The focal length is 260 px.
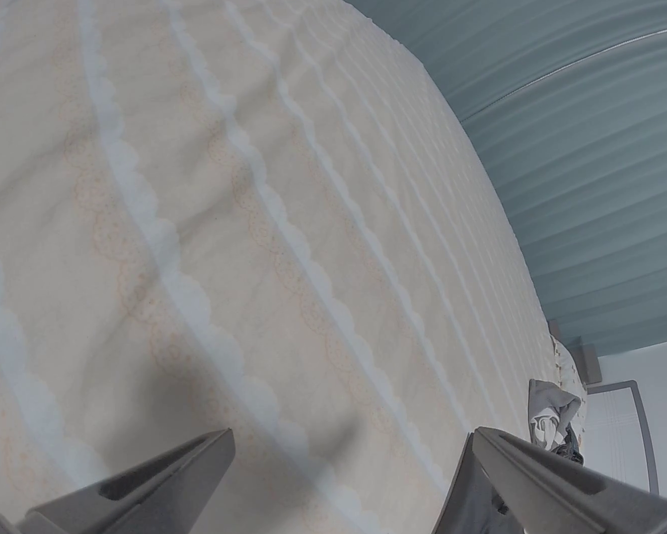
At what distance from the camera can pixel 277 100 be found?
0.653 ft

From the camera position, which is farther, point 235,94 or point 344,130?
point 344,130

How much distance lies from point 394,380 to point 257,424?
0.362 feet

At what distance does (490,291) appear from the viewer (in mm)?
425

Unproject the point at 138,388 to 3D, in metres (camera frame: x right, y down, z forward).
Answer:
(-0.077, 0.044, 0.082)

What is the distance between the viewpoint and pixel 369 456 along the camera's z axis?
5.45 inches

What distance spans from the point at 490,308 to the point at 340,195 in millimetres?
343

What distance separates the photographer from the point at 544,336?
0.87m

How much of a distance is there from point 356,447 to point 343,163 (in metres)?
0.23

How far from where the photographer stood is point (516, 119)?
1.07 meters

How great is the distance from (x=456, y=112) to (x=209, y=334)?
158.7 cm

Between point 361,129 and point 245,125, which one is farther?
point 361,129

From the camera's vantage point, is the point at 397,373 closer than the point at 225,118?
No

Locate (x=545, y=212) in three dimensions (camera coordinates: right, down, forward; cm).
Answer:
(112.0, -32.8, 114.4)

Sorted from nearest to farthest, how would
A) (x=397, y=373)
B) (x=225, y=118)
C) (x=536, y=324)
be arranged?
1. (x=225, y=118)
2. (x=397, y=373)
3. (x=536, y=324)

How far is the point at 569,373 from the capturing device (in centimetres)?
84.2

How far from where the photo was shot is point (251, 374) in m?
0.12

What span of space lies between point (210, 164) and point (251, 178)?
2.7 centimetres

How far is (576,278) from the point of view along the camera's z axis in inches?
44.63

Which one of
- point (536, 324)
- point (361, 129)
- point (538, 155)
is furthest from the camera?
point (538, 155)

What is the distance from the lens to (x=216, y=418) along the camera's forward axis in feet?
0.32

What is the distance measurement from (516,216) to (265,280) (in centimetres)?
154.9

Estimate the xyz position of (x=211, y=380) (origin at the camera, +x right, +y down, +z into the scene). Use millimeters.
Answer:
(-54, 48, 102)
